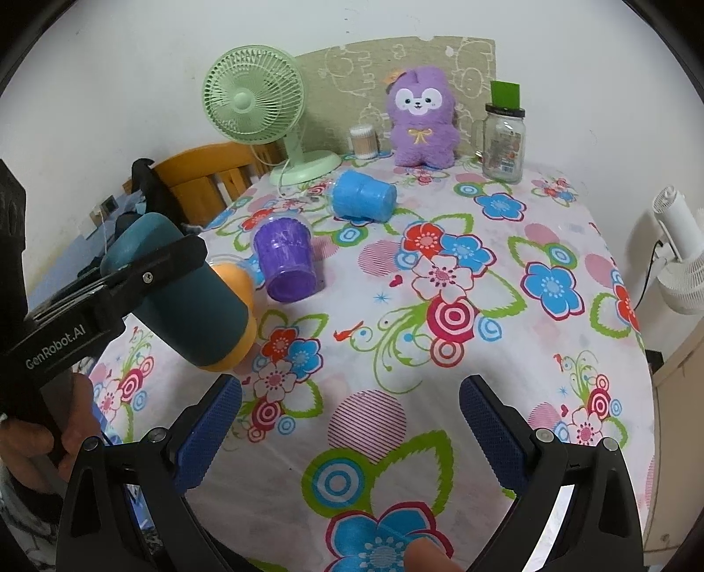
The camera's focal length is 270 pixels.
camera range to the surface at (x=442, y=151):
433 millimeters.
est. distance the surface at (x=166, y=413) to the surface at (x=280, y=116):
492 millimeters.
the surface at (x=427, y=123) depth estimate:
406 millimeters.
